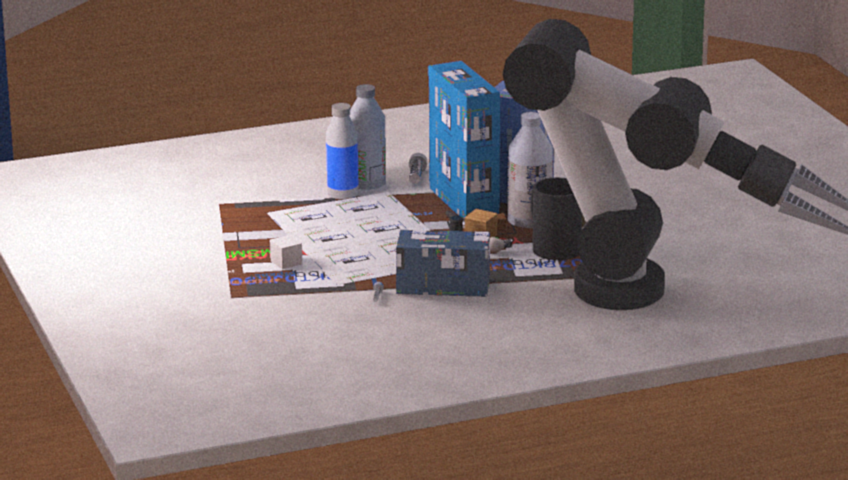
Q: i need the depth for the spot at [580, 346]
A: 3.86 metres
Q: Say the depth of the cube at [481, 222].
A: 4.17 metres
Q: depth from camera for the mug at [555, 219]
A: 4.10 metres
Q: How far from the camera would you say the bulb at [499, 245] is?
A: 4.14 metres
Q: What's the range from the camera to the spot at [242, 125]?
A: 6.70 metres
